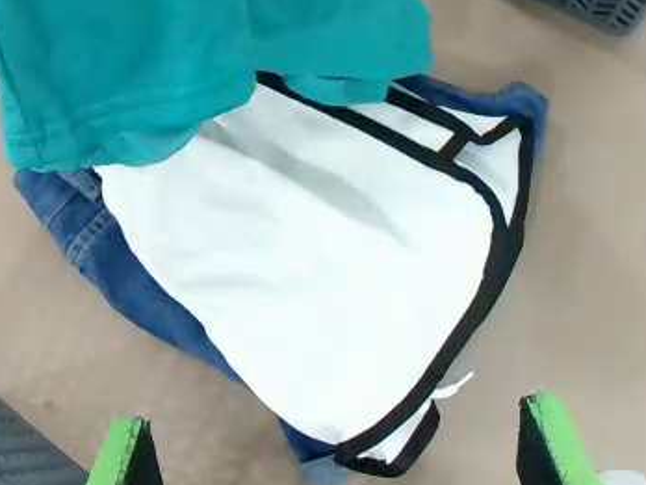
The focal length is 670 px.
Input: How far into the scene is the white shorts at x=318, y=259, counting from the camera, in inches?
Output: Roughly 14.8 inches.
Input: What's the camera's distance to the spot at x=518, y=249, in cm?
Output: The camera is 38.3 centimetres from the spot at x=518, y=249.
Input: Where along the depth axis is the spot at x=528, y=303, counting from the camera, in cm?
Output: I'd estimate 41.2 centimetres.
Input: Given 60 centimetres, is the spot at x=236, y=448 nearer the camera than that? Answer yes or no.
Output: yes
